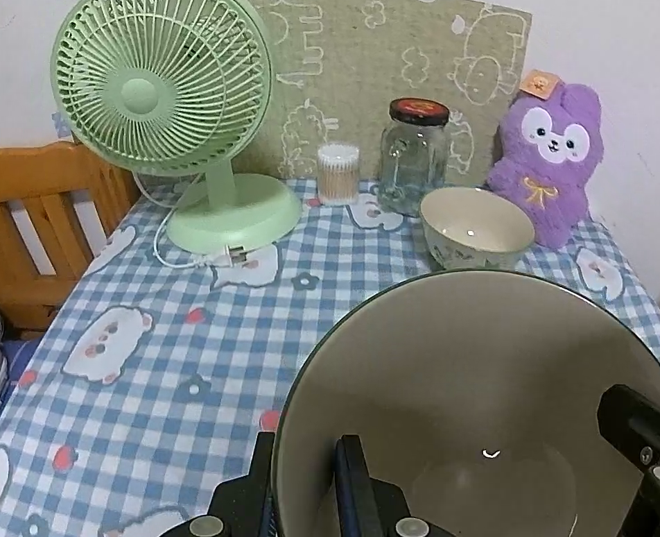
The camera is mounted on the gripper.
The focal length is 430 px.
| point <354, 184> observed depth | 55 centimetres |
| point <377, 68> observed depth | 51 centimetres |
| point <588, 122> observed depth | 44 centimetres |
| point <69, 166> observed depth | 56 centimetres |
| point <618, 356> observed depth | 12 centimetres |
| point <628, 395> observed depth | 11 centimetres |
